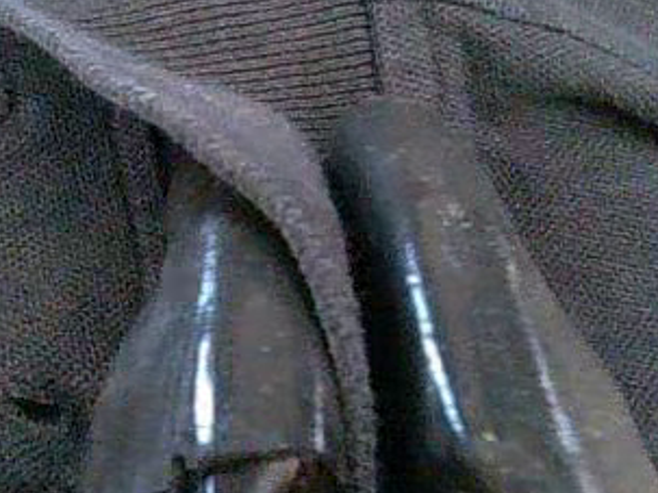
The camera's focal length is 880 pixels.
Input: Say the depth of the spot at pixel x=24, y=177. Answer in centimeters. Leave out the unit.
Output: 9.9
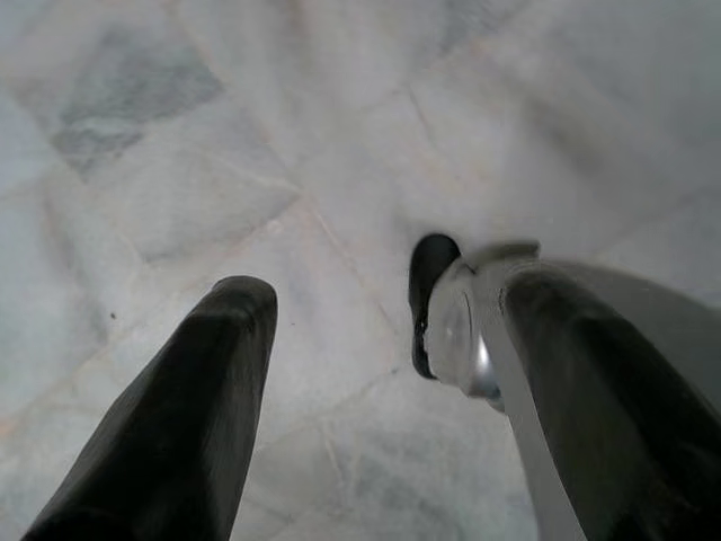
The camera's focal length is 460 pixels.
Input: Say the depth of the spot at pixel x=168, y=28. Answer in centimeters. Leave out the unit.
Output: 59.3
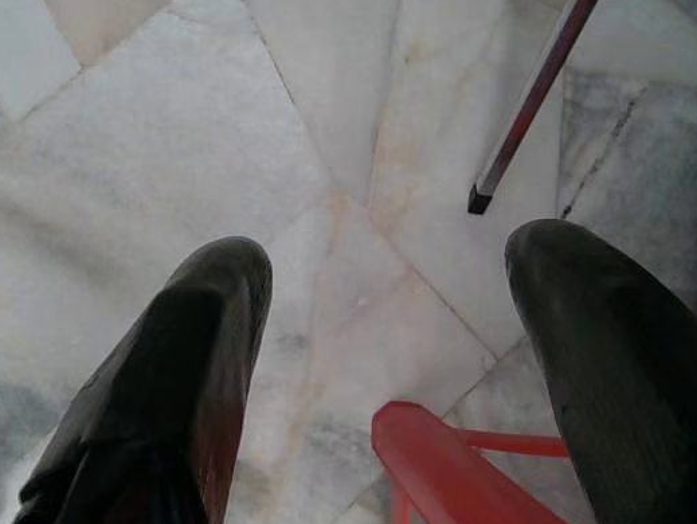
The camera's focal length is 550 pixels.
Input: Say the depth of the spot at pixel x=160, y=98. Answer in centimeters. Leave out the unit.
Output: 67.5
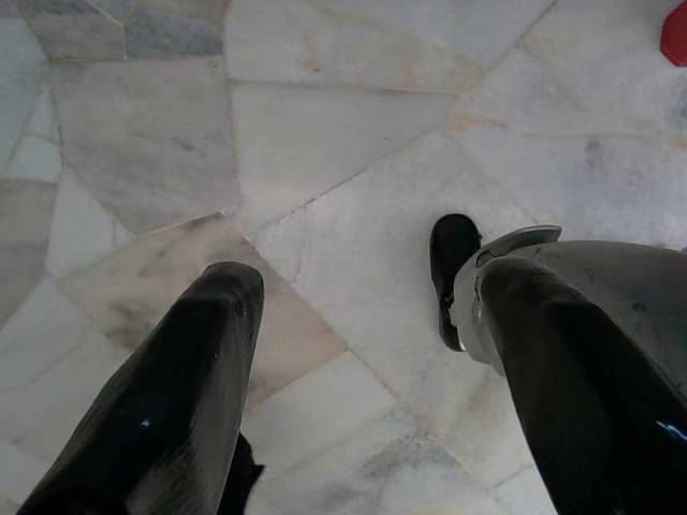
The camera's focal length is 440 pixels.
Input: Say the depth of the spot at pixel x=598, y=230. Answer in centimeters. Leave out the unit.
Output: 59.2
